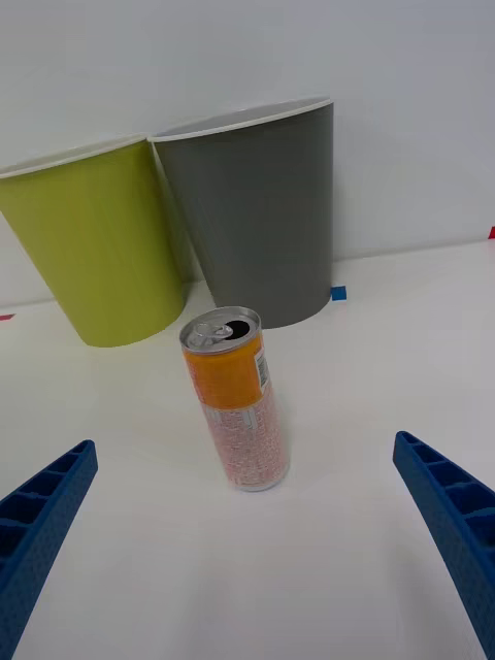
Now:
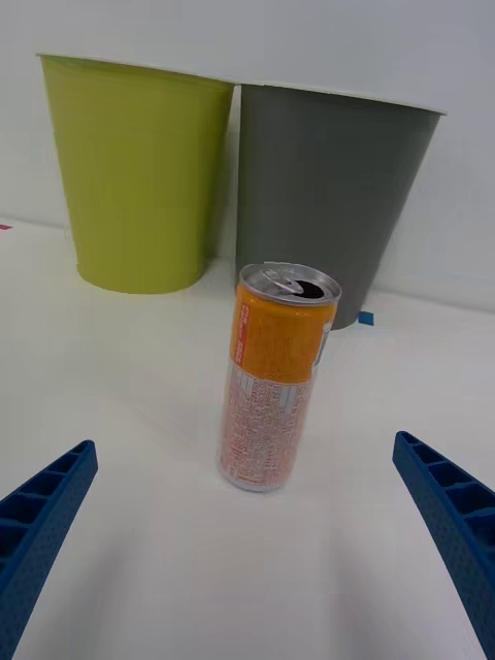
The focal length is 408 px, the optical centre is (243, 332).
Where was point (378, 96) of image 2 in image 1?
[282, 91]
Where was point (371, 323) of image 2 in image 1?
[344, 297]
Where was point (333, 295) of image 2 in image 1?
[256, 325]
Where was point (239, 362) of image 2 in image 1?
[203, 401]
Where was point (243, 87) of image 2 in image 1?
[153, 143]
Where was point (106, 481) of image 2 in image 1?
[142, 517]
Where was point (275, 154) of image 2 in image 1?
[199, 192]
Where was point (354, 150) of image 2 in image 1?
[262, 167]
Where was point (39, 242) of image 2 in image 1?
[39, 320]
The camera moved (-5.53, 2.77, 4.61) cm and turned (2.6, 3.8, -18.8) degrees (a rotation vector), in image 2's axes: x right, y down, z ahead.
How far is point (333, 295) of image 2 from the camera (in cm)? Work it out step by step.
Same point in image 1: (256, 325)
Lens distortion: small
With the camera's turn undone = (256, 325) rotated by (-2.6, -3.8, 18.8) degrees = (228, 343)
Shift in x = 228 - 333 = -105 px
Pixels from centre = 228 - 243 = -15 px
Depth = (focal length * move right - pixels from centre * move ahead) / shift = (408 * (-5.53) - (-15) * 4.61) / (-105) = (-2256.24 - (-69.15)) / (-105) = -2187.09 / (-105) = 20.8 cm
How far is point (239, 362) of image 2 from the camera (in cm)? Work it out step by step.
Same point in image 1: (203, 401)
Lens distortion: small
With the camera's turn undone = (203, 401) rotated by (-2.6, -3.8, 18.8) degrees = (152, 399)
Shift in x = 152 - 239 = -87 px
Pixels from centre = 152 - 243 = -91 px
Depth = (focal length * move right - pixels from centre * move ahead) / shift = (408 * (-5.53) - (-91) * 4.61) / (-87) = (-2256.24 - (-419.51)) / (-87) = -1836.73 / (-87) = 21.1 cm
